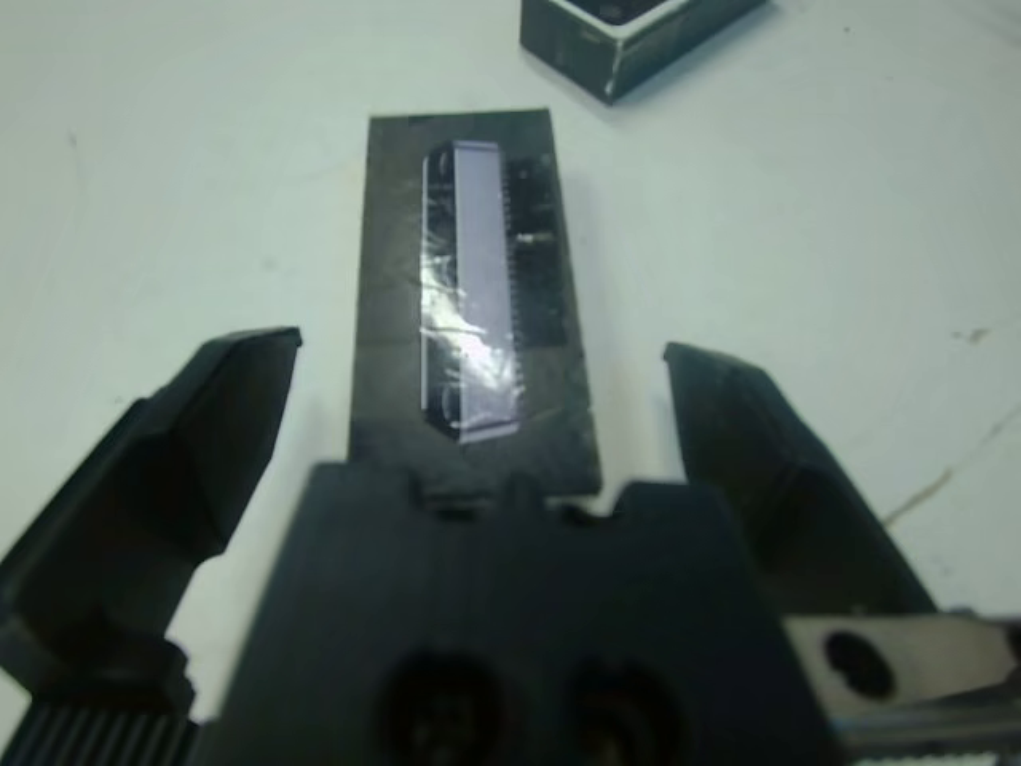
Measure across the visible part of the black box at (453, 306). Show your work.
Physical size: about 5.0 cm
Edges: (359, 311), (574, 301)
Apparent size = sqrt((574 - 359)^2 + (311 - 301)^2) = 215 px
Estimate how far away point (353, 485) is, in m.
0.056
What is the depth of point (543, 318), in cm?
10.6
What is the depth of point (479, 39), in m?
0.187
